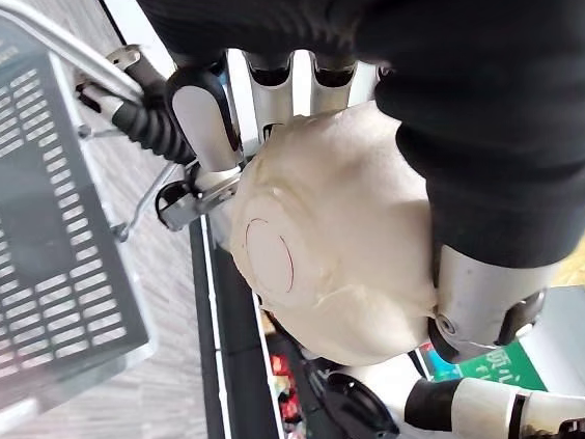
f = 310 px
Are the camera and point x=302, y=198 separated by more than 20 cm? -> nope
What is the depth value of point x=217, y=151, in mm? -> 129 mm
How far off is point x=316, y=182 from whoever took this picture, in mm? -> 94 mm
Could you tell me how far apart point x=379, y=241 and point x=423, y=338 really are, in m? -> 0.040 m
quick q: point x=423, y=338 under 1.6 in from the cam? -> nope
